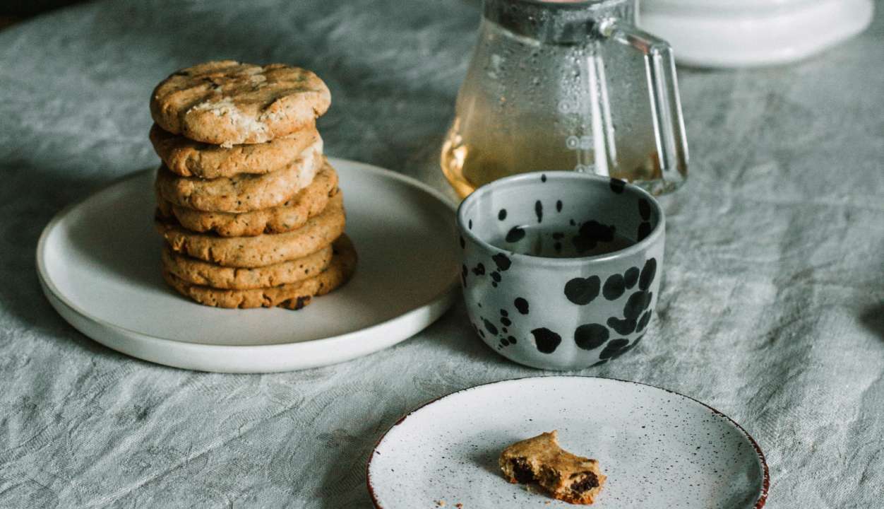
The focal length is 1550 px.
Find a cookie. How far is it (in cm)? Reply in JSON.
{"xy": [276, 292], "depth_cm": 71.1}
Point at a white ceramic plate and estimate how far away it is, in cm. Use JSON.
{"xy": [253, 339], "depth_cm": 69.0}
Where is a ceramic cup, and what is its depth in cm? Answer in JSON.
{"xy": [561, 267], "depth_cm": 64.0}
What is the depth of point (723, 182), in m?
0.859
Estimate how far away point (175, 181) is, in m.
0.688
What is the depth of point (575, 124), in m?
0.762
